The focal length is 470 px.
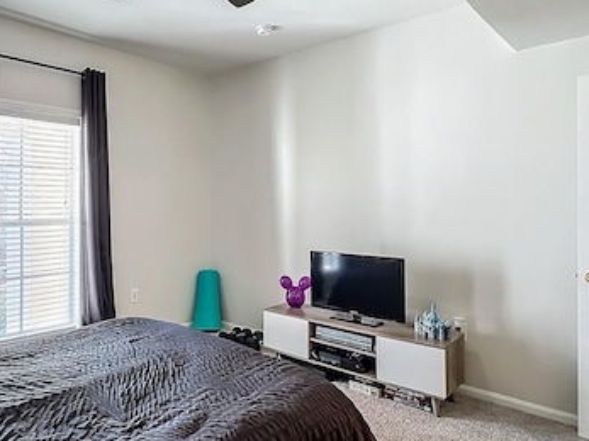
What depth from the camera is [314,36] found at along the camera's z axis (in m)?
3.90

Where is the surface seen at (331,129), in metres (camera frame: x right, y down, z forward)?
(0.28, -0.79, 4.13)

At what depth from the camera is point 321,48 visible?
4.14m

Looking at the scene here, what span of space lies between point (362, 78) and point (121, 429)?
3258 mm

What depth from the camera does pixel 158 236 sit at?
14.2ft

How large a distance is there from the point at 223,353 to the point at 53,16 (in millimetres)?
2729

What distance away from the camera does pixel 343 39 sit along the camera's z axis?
401 centimetres

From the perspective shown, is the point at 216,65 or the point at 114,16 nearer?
the point at 114,16

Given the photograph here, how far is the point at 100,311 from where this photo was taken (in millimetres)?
3610

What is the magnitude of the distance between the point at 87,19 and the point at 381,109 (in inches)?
93.6

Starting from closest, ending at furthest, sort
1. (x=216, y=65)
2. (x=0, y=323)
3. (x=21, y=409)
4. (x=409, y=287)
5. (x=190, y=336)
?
(x=21, y=409)
(x=190, y=336)
(x=0, y=323)
(x=409, y=287)
(x=216, y=65)

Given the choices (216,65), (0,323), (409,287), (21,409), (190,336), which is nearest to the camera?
(21,409)

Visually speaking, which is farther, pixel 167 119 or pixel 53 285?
pixel 167 119

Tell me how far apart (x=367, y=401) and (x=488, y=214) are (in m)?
1.52

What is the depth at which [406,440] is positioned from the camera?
2.89 m

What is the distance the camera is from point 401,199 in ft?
12.5

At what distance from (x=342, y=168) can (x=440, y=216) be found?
2.89 feet

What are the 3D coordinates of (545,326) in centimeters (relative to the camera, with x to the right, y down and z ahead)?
(154, 66, 335)

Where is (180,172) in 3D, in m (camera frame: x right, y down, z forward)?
(-1.16, -0.49, 4.54)

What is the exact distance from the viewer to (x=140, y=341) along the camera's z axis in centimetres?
235

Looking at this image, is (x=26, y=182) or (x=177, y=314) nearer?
(x=26, y=182)

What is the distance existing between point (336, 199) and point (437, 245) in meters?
0.88

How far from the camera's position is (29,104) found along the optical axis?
10.5 ft
